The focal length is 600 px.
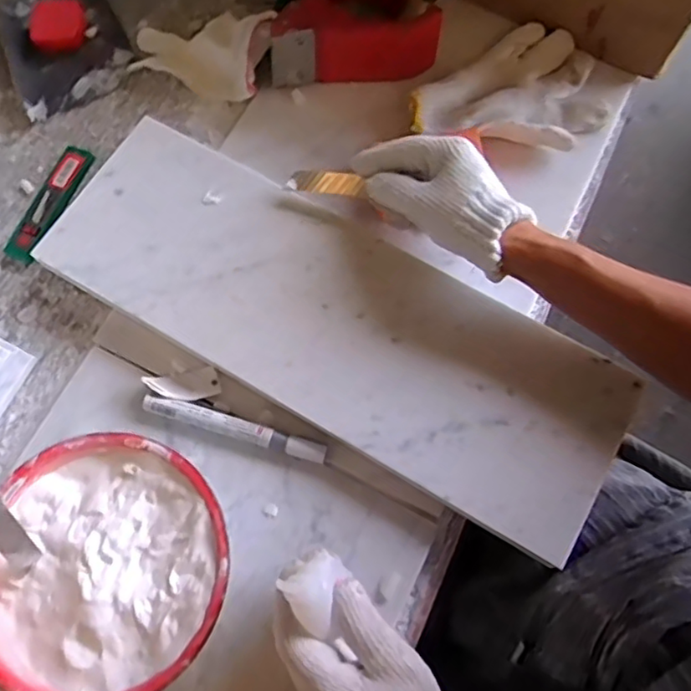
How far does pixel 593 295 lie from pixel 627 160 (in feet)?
3.69

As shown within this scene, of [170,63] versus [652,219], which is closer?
[170,63]

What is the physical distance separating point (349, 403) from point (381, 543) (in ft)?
0.34

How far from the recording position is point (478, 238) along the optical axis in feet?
1.32

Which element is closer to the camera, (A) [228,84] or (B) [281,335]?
(B) [281,335]

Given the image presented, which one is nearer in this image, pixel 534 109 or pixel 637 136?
pixel 534 109

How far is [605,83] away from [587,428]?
32.3cm

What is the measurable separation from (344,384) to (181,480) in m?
0.13

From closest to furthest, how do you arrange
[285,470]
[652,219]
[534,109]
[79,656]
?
[79,656], [285,470], [534,109], [652,219]

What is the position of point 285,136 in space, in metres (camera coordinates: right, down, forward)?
(-0.054, -0.188, 0.543)

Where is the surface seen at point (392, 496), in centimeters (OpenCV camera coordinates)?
(3.5, 11.2, 44.8)

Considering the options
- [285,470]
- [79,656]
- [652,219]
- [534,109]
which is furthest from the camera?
[652,219]

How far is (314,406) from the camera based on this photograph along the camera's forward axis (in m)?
0.44

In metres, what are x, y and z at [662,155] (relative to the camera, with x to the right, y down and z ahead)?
(0.716, -0.429, 1.361)

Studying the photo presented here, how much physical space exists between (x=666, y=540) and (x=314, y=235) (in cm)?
35.9

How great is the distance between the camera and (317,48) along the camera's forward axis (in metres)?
0.52

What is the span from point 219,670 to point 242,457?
0.14 meters

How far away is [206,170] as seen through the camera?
499 millimetres

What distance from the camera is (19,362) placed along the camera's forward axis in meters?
0.48

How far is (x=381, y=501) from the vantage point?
44.8cm

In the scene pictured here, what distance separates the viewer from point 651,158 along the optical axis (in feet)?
4.46

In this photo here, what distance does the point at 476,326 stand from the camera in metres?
0.45

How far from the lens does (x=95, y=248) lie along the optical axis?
1.575 ft
